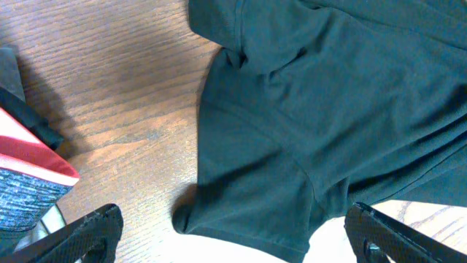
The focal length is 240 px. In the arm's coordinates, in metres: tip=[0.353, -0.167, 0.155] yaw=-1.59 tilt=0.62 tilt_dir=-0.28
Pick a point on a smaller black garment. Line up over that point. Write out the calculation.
Smaller black garment: at (18, 109)
Spot straight below the gripper: (206, 184)
Gap right in the picture ~ -0.151 m
Gap up in the picture ~ 0.061 m
Picture right, in the arm's axes = (cos(yaw), sin(yaw)) = (cos(-1.59), sin(-1.59)) = (-0.019, -1.000)
Picture up, in the arm's axes = (-sin(yaw), cos(yaw)) = (1.000, -0.019)
Move = gap right * picture right + gap up * picture up = -0.151 * (-0.019, -1.000) + 0.061 * (1.000, -0.019) = (0.064, 0.150) m
Target = tip + move = (0.353, -0.167) + (0.064, 0.150) = (0.417, -0.017) m
Distance to move = sqrt(0.064**2 + 0.150**2) = 0.163 m
Lined up before the move (within 0.02 m)? 0.163 >= 0.02, so no
